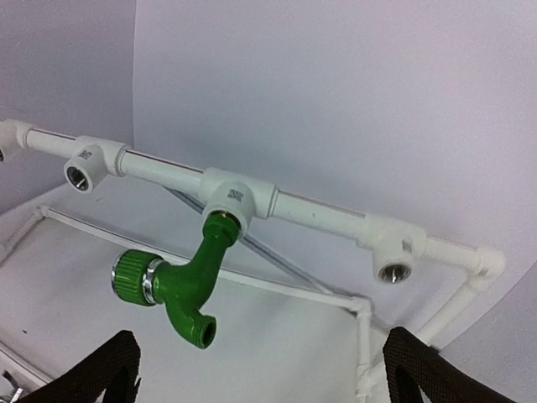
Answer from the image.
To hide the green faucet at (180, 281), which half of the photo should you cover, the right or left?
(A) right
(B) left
B
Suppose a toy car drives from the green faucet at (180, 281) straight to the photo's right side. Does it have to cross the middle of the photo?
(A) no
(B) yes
B
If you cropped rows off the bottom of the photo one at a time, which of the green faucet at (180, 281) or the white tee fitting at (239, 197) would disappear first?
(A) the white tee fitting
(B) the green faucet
B
